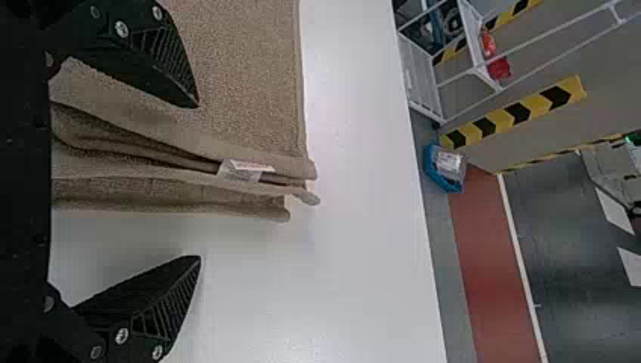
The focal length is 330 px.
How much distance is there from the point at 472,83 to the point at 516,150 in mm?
584

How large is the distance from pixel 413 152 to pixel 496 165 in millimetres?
2389

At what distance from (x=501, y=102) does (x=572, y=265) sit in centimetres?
242.9

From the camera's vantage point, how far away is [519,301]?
7.601 feet

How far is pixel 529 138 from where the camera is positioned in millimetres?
2061

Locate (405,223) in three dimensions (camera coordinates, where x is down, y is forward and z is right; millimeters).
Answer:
(43, 330, 81)

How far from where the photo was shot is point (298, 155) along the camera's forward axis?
9.69 inches

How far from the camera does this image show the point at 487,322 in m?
1.989

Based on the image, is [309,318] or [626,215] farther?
[626,215]

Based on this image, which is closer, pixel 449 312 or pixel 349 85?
pixel 349 85

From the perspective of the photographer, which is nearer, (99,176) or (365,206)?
(99,176)

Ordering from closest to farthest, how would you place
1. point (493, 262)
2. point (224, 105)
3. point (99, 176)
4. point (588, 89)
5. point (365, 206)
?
1. point (99, 176)
2. point (224, 105)
3. point (365, 206)
4. point (588, 89)
5. point (493, 262)

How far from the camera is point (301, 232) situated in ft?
0.820

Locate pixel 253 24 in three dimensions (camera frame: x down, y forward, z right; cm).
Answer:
(-12.5, 26.4, -5.8)

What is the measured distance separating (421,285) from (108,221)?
0.264 meters

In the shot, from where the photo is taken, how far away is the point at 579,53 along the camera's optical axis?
162.2 centimetres

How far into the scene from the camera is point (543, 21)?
1814 millimetres

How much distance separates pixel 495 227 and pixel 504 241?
140 millimetres

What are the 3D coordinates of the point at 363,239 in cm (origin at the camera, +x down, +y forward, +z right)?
(5.2, 28.7, 3.3)

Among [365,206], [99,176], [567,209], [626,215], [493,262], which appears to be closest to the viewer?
[99,176]

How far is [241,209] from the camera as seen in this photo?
21.3cm

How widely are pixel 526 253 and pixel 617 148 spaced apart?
14.729ft

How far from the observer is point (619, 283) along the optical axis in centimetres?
425.2
